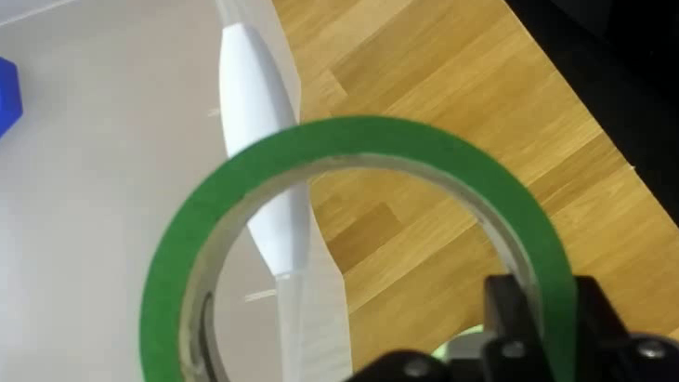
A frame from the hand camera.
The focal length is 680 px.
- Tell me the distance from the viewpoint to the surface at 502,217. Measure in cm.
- ~14.9 cm.
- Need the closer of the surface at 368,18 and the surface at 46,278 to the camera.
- The surface at 46,278.
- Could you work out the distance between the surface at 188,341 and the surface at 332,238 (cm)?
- ~36.4 cm.
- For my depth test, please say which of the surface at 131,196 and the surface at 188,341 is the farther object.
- The surface at 131,196.
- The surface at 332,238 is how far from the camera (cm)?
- ~51.8 cm.
